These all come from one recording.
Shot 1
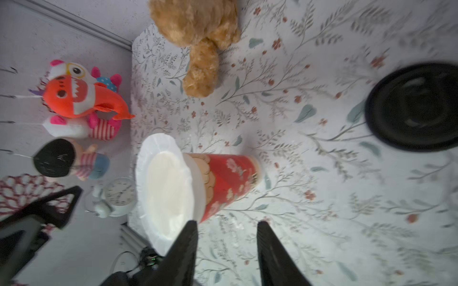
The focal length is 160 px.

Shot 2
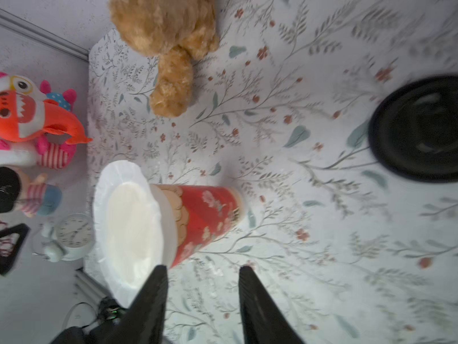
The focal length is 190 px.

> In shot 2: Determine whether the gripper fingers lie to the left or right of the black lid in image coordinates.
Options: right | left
left
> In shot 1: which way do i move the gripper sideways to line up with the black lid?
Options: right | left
right
